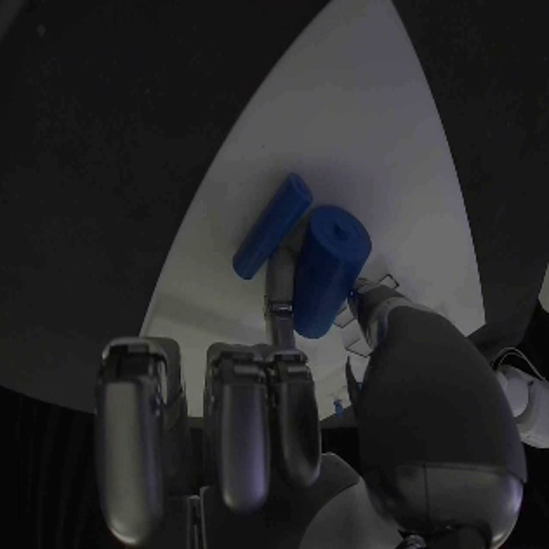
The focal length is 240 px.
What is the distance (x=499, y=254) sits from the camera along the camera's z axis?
0.515 feet

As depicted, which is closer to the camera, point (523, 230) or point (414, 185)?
point (414, 185)

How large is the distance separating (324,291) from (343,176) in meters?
0.047

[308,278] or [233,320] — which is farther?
[233,320]

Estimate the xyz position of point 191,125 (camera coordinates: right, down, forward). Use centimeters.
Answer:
(-3.6, -5.0, 9.1)

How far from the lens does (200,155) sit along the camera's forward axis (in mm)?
99

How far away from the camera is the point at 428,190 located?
0.115m

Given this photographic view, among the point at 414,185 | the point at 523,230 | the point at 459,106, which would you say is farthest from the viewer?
the point at 523,230

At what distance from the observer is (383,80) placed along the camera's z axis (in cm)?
8.1

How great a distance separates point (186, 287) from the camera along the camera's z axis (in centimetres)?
14.4

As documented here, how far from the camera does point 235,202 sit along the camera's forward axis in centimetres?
11.4

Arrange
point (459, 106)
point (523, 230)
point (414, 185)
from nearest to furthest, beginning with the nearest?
1. point (459, 106)
2. point (414, 185)
3. point (523, 230)

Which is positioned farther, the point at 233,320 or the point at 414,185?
the point at 233,320

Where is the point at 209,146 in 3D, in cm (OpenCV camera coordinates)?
(-2.9, -4.5, 9.7)

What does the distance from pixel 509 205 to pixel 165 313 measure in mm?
266

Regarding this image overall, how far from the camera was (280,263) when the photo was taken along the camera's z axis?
0.124 meters

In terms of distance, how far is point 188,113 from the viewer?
88 mm

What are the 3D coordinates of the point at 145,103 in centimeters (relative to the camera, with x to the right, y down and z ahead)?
(-5.4, -5.6, 8.2)

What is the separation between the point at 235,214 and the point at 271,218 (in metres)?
0.022

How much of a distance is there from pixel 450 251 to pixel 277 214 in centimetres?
14.0

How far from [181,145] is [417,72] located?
104 mm

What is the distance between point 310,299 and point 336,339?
10.9cm

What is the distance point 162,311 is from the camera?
0.153m
